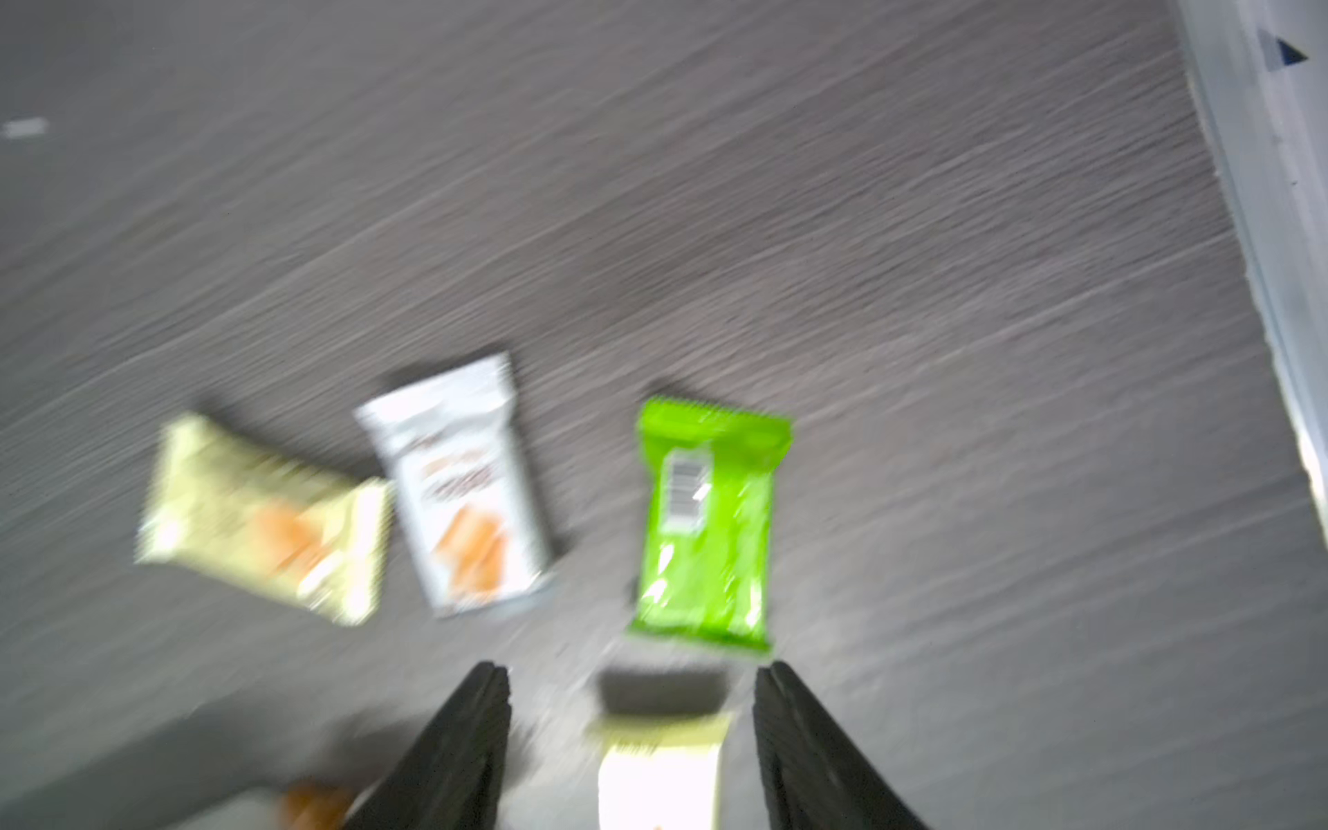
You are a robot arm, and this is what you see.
Test: the white packet at [440, 425] width greater than 6.5 centimetres?
No.
How far is the white packet at [440, 425] from me, looking through this camera in centimeters?
18
Depth estimate for the cream-yellow cookie packet at [251, 517], please. (in centimeters)
18
How much does the white packet at [440, 425] measure along its longest side in centimeters?
8
distance from the green packet at [712, 451] to the cream-yellow cookie packet at [251, 517] in centimeters?
18
